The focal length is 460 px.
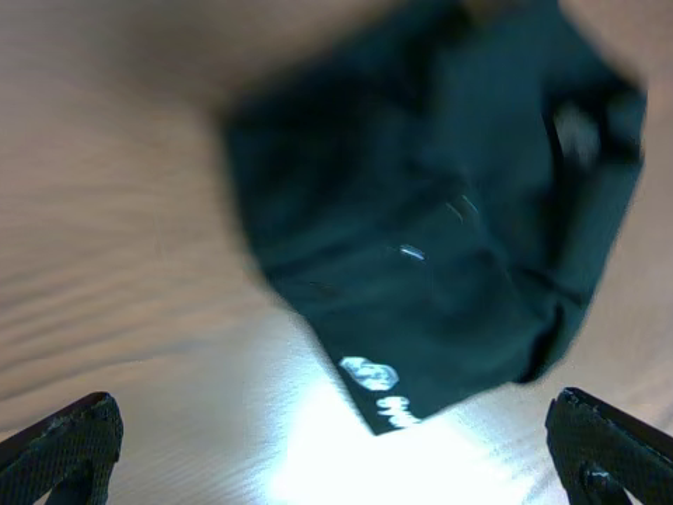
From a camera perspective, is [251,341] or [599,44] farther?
[599,44]

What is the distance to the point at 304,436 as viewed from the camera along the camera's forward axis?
0.28 meters

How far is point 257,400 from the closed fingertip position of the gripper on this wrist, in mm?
189

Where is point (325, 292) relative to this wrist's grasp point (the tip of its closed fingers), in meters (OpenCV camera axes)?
(-0.005, -0.011, 0.169)

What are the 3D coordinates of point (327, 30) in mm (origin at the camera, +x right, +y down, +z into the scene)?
(-6, -131, 267)

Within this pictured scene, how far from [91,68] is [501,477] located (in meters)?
0.35

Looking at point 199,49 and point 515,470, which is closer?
point 199,49

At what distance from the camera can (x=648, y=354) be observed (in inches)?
12.09

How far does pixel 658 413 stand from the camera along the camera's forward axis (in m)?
0.31

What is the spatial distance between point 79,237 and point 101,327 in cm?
5.2

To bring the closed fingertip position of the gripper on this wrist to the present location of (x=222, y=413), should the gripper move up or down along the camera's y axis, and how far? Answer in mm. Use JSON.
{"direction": "down", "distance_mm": 61}

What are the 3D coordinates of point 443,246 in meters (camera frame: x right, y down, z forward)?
(0.064, -0.004, 0.272)

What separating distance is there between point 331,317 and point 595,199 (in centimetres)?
18.1

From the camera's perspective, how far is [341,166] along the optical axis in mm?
265

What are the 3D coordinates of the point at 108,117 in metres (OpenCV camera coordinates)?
(-0.127, -0.075, 0.252)

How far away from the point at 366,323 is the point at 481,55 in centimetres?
17.5

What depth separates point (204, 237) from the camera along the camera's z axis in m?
0.26

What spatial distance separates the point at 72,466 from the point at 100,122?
0.22m

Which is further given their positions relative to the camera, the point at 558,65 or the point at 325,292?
the point at 558,65

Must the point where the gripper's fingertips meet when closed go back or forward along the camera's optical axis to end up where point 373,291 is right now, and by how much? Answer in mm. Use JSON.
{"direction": "forward", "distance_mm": 174}

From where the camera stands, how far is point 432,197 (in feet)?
0.88

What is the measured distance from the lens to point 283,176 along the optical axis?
0.26 m

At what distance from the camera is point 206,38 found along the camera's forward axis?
257 mm

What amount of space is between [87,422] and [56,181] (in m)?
0.21

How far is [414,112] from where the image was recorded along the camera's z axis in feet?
0.89
